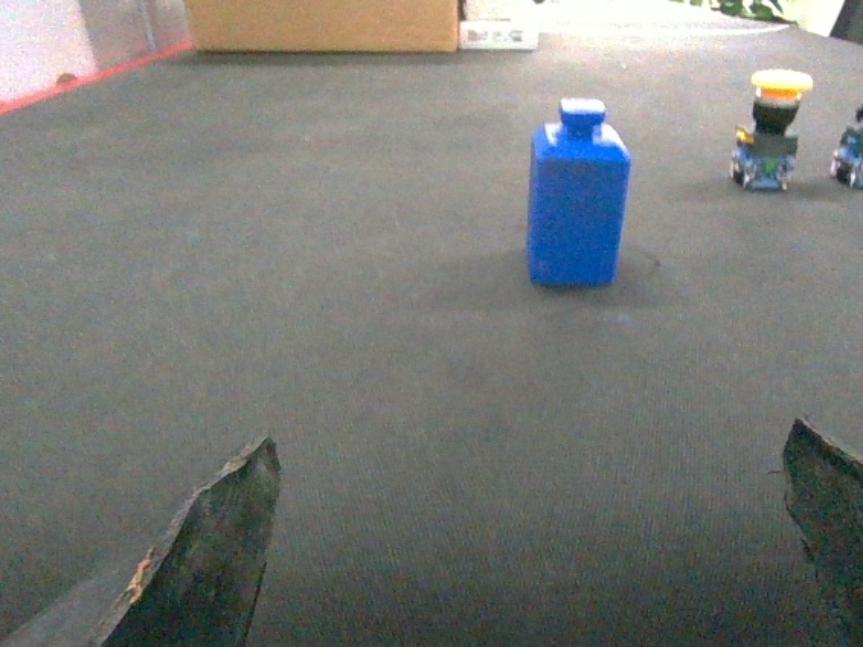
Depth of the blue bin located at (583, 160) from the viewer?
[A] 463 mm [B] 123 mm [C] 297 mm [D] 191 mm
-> C
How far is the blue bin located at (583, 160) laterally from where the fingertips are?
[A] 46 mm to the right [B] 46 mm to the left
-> A
